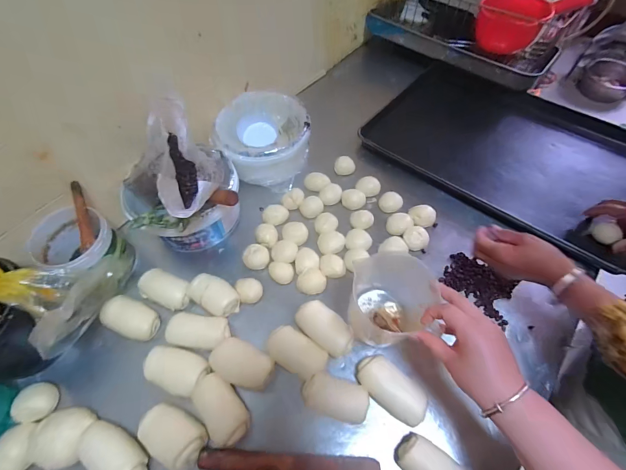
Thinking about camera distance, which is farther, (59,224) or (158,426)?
(59,224)

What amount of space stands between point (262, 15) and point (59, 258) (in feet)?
2.051

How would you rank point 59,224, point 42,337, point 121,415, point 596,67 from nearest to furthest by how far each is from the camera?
point 42,337 → point 121,415 → point 59,224 → point 596,67

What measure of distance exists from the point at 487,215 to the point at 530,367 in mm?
282

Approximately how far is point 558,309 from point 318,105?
696 millimetres

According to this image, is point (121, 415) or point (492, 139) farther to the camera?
point (492, 139)

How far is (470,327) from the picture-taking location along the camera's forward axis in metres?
0.331

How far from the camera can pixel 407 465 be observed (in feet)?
1.342

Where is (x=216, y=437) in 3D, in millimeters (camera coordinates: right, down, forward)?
(-133, 278, 429)

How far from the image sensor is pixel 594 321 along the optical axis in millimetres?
393

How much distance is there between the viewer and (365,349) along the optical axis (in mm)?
511

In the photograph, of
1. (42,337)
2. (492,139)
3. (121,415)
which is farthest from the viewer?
(492,139)

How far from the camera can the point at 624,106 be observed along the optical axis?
1.877 meters

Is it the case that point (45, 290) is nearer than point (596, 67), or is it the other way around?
point (45, 290)

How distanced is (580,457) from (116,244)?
67.8 centimetres

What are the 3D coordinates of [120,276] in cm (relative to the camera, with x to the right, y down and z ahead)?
(-34.9, 7.5, 56.7)

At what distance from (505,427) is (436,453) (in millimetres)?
145

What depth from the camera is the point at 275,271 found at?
1.896 ft

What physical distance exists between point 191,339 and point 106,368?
15.2cm

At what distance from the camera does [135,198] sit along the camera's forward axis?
596 millimetres

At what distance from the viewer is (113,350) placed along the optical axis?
0.520 m

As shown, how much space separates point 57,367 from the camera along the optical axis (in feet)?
1.668

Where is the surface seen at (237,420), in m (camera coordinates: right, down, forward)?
(-0.108, 0.264, 0.444)
